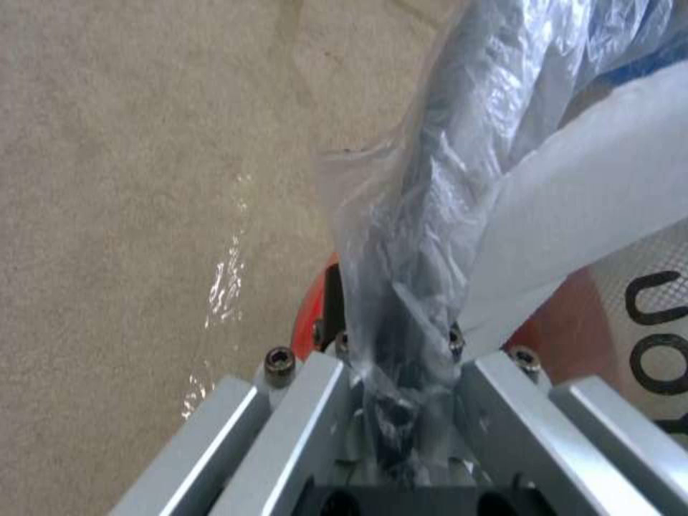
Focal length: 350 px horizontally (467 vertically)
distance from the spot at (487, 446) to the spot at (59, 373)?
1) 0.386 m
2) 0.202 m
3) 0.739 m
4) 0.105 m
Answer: 1
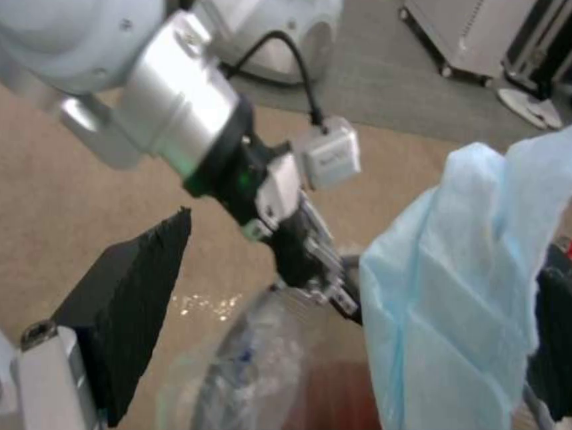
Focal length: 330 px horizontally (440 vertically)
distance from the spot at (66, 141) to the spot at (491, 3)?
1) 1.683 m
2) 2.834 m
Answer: 1
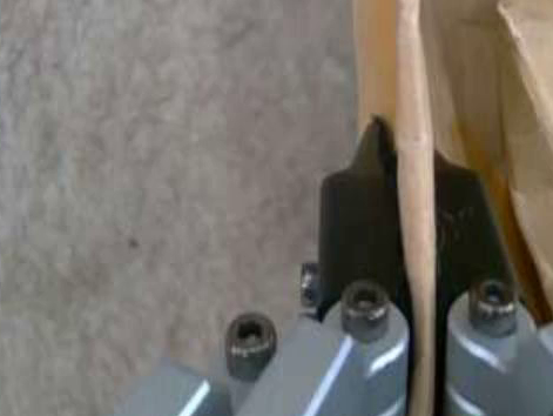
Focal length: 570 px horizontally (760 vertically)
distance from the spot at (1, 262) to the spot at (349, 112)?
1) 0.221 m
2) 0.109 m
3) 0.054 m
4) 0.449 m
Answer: 2
